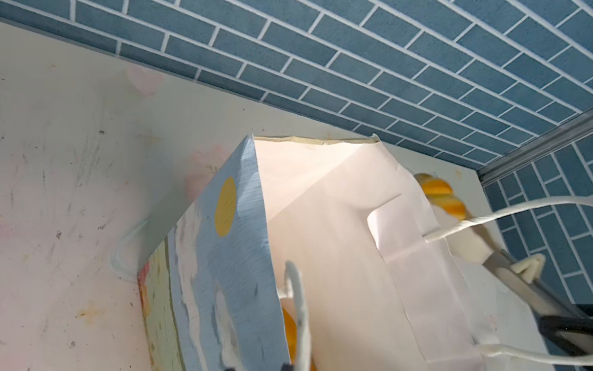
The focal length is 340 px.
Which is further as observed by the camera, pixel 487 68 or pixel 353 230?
pixel 487 68

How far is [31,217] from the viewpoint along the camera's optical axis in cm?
32.7

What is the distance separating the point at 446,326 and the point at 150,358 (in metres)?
0.285

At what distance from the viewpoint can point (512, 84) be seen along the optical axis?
691mm

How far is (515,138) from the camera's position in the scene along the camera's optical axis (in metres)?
0.863

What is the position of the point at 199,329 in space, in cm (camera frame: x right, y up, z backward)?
(-4.2, -5.7, -14.3)

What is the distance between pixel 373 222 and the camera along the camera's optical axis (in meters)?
0.207

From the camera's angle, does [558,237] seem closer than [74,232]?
No

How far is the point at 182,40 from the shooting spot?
49.7 centimetres

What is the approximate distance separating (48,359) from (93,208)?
0.145 meters

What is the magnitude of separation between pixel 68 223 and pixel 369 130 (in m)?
0.591

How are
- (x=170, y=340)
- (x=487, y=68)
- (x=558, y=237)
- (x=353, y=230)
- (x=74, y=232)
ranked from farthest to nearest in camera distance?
(x=558, y=237), (x=487, y=68), (x=74, y=232), (x=353, y=230), (x=170, y=340)

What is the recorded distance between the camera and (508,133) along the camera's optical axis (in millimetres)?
838

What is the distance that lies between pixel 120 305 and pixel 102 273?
0.038 m

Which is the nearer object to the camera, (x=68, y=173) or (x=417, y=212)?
(x=417, y=212)

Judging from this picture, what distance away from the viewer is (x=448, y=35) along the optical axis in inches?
22.28

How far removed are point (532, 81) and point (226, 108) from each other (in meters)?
0.575

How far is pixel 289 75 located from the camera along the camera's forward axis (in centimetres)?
59.4

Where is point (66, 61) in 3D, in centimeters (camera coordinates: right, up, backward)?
(-30.9, 15.5, -42.5)

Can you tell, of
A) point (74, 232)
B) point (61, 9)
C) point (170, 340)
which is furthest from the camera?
point (61, 9)

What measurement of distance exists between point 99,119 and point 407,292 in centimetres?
40.6

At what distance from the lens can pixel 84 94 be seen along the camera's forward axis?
0.418 m

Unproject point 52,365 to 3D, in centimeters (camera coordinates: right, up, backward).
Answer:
(-22.4, -15.4, -29.1)
